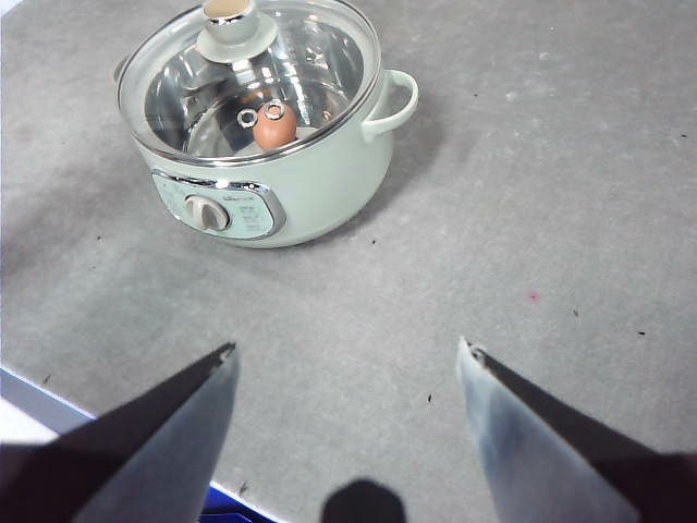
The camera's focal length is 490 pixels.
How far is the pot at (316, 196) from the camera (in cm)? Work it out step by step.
True size ≈ 24.4 cm
Opposite edges: (160, 196), (375, 30)
Size in the image = √((375 - 160)² + (196 - 30)²) = 272 px
Distance from the camera = focal length × true size / size in the image = 490 × 24.4 / 272 = 44.0 cm
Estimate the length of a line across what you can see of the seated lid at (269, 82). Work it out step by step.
True size ≈ 23.2 cm
Opposite edges: (119, 82), (375, 82)
Size in the image = 375 - 119 = 256 px
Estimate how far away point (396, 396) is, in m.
0.405
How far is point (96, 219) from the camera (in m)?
0.543
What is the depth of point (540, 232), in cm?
47.2
